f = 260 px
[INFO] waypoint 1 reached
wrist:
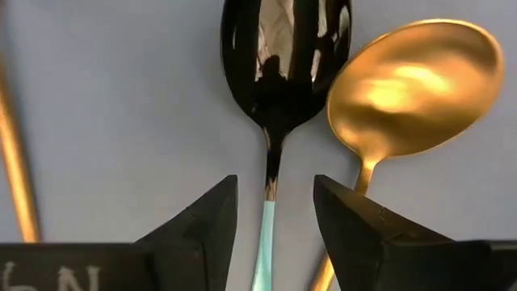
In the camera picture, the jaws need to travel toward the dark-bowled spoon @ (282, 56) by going up.
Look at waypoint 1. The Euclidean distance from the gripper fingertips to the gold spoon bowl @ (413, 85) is 6.1 centimetres.
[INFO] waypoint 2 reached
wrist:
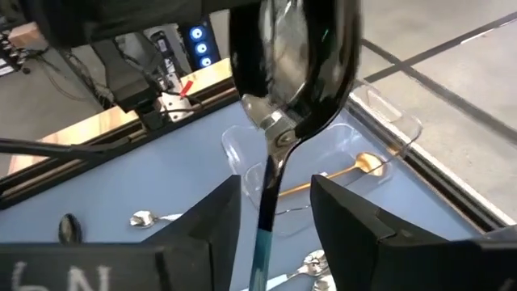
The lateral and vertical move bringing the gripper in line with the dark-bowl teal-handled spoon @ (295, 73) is 0.2 centimetres to the right and 4.7 centimetres up.
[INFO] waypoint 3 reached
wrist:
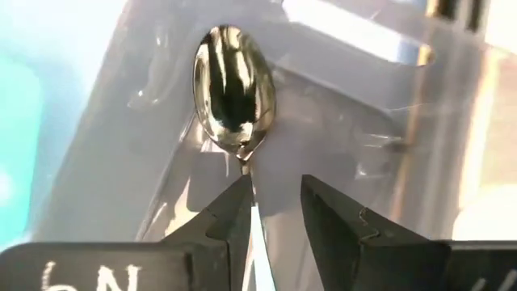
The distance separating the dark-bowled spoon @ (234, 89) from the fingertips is 5.5 centimetres.
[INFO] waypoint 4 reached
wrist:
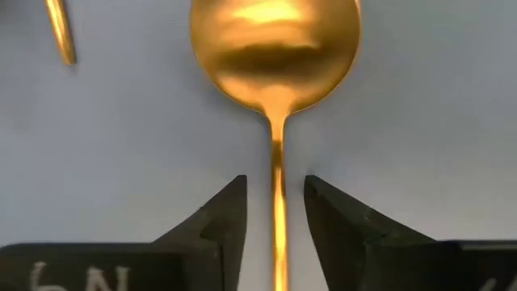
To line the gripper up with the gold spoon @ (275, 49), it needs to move 0.4 centimetres to the left.
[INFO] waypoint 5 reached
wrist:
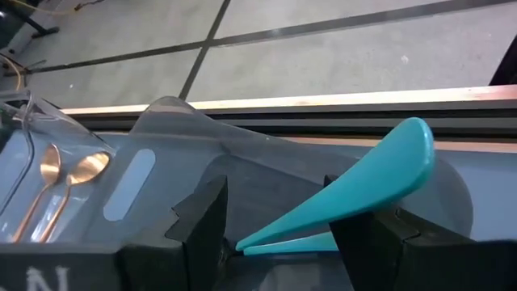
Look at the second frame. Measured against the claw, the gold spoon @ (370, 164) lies right.
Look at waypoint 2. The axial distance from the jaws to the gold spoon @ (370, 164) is 30.0 centimetres.
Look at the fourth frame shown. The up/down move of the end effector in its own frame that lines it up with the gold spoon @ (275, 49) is 5.4 centimetres up.
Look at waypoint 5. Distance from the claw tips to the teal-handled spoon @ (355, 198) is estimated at 4.1 centimetres.
